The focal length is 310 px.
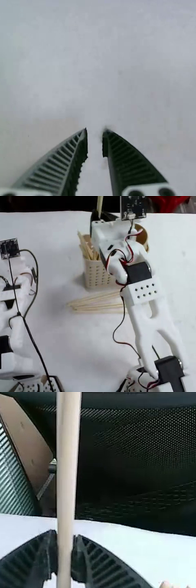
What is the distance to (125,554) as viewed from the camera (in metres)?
0.433

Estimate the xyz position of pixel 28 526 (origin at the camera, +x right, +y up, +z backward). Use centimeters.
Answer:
(-11.2, -6.0, -49.4)

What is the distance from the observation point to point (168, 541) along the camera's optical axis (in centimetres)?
44.1

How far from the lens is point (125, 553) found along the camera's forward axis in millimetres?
434

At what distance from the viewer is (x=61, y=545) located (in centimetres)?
13.2

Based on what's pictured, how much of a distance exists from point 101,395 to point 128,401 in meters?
0.041

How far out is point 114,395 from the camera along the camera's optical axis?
1.524 feet

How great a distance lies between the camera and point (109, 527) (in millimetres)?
473

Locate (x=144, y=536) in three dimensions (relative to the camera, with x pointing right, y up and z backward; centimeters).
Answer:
(6.6, -6.6, -45.3)

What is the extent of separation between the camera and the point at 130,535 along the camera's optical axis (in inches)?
17.99

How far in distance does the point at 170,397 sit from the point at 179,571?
0.236 metres

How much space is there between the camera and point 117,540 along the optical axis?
453 mm

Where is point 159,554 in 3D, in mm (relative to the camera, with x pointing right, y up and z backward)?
(82, -87, -427)

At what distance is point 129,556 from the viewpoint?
16.89 inches
